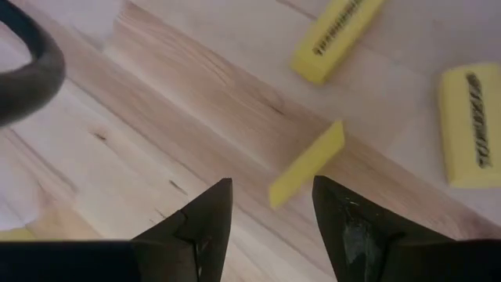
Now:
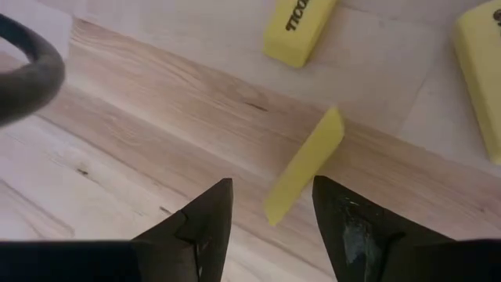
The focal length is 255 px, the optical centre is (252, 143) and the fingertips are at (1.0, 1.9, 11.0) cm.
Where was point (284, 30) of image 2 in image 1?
[312, 53]
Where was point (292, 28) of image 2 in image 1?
[319, 53]
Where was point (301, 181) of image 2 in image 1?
[303, 176]
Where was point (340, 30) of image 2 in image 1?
[355, 62]
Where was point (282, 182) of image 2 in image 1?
[284, 177]
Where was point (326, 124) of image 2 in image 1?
[330, 134]
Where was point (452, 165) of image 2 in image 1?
[420, 184]
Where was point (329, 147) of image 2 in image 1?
[330, 152]
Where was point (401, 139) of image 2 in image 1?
[386, 157]
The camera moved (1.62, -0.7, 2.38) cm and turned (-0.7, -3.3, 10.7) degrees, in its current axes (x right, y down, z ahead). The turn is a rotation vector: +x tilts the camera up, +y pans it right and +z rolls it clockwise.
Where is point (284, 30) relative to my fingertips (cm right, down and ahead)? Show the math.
Match in image 1: (312, 53)
Lens distortion: small
Corrected for the turn = (312, 53) rotated by (0.7, 3.3, -10.7) degrees = (309, 37)
Parallax in x = 309 - 284 = 25 px
Pixels from centre = 309 - 252 = 57 px
Depth = (focal length * move right - pixels from centre * move ahead) / parallax = (255 * 1.62 - 57 * 2.38) / 25 = (413.1 - 135.66) / 25 = 277.44 / 25 = 11.1 cm
Right of the camera = (x - centre x) * depth / focal length = (284 - 252) * 11.1 / 255 = 1.4 cm
Down from the camera = (y - centre y) * depth / focal length = (30 - 143) * 11.1 / 255 = -4.9 cm
From the fingertips = (right, down, depth) - fingertips = (1.4, -4.9, 11.1) - (1.0, 1.9, 11.0) = (0.4, -6.8, 0.1) cm
Between the fingers? no
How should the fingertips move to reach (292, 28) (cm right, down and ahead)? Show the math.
Match in image 1: (319, 53)
Lens distortion: small
Corrected for the turn = (319, 53) rotated by (0.7, 3.3, -10.7) degrees = (317, 36)
Parallax in x = 317 - 292 = 25 px
Pixels from centre = 317 - 252 = 65 px
Depth = (focal length * move right - pixels from centre * move ahead) / parallax = (255 * 1.62 - 65 * 2.38) / 25 = (413.1 - 154.7) / 25 = 258.4 / 25 = 10.3 cm
Right of the camera = (x - centre x) * depth / focal length = (292 - 252) * 10.3 / 255 = 1.6 cm
Down from the camera = (y - centre y) * depth / focal length = (28 - 143) * 10.3 / 255 = -4.6 cm
From the fingertips = (right, down, depth) - fingertips = (1.6, -4.6, 10.3) - (1.0, 1.9, 11.0) = (0.6, -6.5, -0.7) cm
Between the fingers? no
